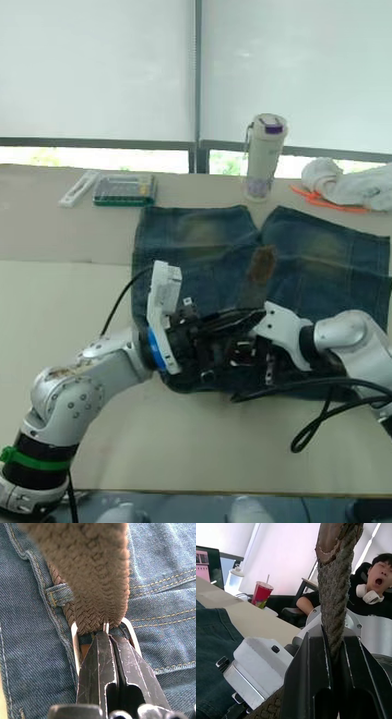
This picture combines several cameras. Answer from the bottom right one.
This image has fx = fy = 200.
In camera coordinates, the surface at 326,611 has a depth of 2.9 in.
Comparing the surface at 345,669 with the surface at 368,625, the object at greater depth is the surface at 368,625.
The estimated depth of the braided belt at pixel 335,584 from the camera is 2.7 in.
From where the picture was taken, the surface at 250,655 is about 5.9 in away.
The surface at 264,683 is at a depth of 5.8 in.
